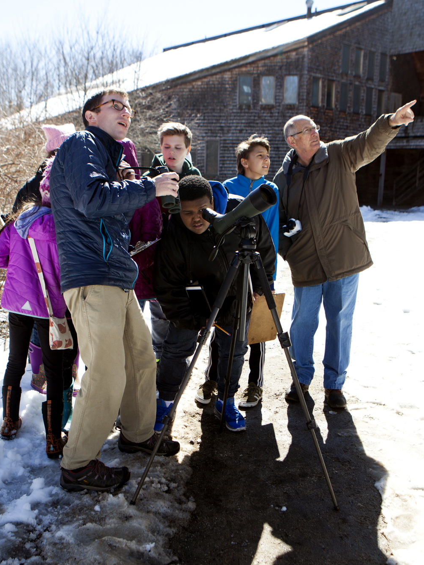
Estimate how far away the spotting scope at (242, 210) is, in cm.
230.7
